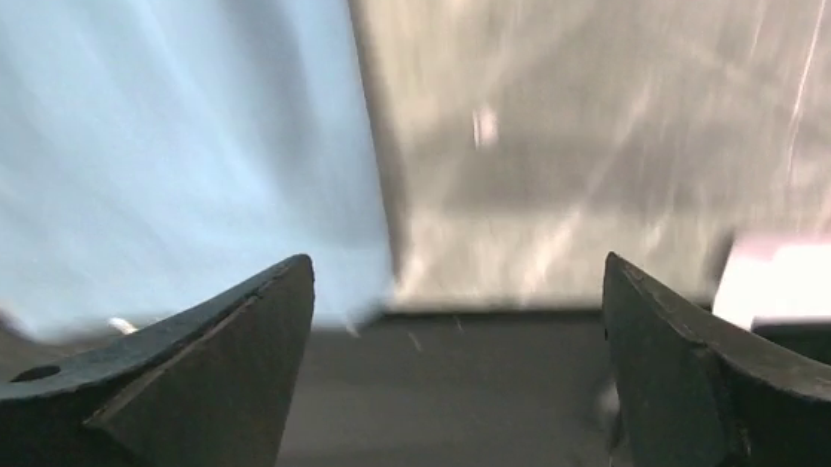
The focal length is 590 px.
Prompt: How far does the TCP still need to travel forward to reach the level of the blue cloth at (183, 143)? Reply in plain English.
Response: The blue cloth is 5.3 cm ahead.

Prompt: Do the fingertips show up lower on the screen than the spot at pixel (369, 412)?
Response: No.

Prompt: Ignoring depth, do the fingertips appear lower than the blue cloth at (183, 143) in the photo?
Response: Yes.

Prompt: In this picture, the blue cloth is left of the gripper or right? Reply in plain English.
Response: Left, no doubt.

